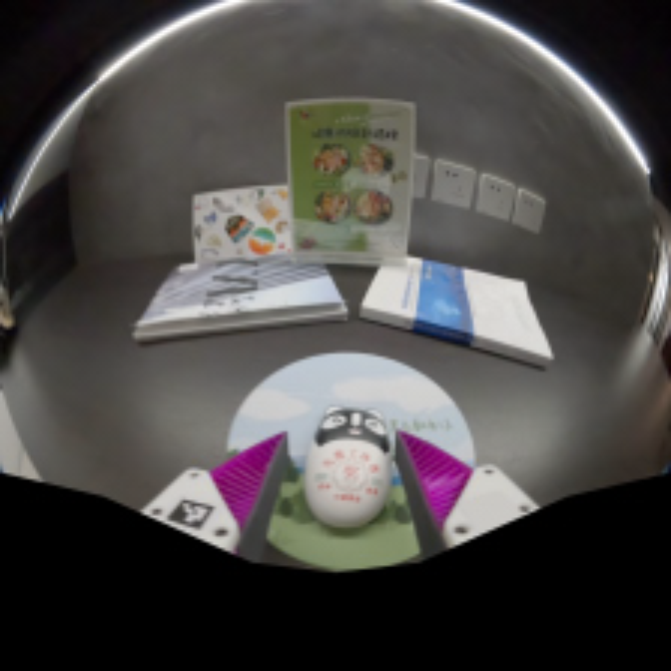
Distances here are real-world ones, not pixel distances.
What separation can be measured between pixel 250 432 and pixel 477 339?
36.7 centimetres

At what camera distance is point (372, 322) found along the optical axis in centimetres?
44.7

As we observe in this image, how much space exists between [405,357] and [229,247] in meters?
0.505

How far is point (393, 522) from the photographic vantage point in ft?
0.602

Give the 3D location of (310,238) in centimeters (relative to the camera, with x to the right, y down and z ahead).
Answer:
(-5.7, -21.3, 55.0)

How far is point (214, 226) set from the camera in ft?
1.879

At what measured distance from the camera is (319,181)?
18.45 inches

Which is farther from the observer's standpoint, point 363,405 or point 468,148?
point 468,148

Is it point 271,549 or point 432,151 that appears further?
point 432,151

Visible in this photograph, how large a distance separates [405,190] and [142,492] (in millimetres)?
654

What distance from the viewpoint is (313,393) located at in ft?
1.013

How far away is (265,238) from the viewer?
23.77 inches

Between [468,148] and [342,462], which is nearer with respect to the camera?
[342,462]

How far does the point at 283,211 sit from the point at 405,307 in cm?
38.1

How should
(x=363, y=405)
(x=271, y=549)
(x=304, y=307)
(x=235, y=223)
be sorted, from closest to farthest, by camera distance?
1. (x=271, y=549)
2. (x=363, y=405)
3. (x=304, y=307)
4. (x=235, y=223)

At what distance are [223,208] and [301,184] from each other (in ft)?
0.736

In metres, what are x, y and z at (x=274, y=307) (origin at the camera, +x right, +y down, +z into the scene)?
(-0.102, -0.045, 0.421)

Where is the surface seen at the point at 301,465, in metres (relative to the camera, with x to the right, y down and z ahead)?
(-0.034, 0.127, 0.231)

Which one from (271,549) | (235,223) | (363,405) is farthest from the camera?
(235,223)

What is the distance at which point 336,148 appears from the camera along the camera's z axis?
1.382 feet

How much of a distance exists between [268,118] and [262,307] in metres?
0.483

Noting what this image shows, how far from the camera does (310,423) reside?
0.273 meters

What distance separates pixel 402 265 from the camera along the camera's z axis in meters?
0.571
